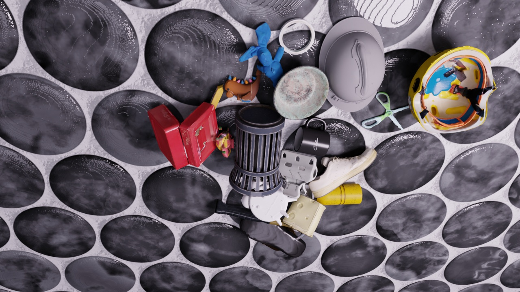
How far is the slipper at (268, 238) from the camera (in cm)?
137.1
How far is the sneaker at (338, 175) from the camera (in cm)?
119.8
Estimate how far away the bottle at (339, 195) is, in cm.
127.0
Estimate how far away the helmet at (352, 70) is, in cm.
97.5
